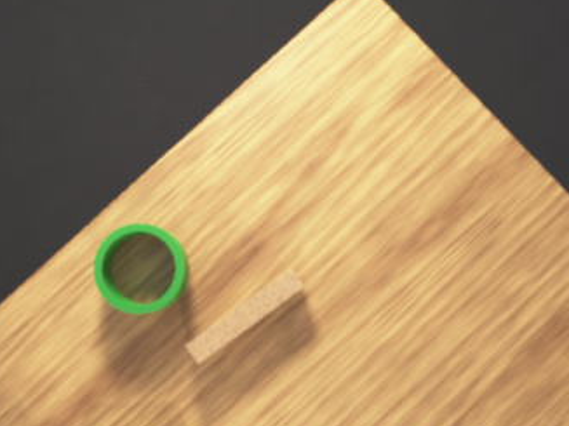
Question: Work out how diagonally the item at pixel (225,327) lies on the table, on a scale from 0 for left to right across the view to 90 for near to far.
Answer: 36°

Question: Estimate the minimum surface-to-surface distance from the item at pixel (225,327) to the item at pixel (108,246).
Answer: 4.5 centimeters

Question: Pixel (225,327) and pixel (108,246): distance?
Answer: 14.7 centimeters

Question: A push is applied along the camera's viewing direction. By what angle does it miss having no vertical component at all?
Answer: 85°

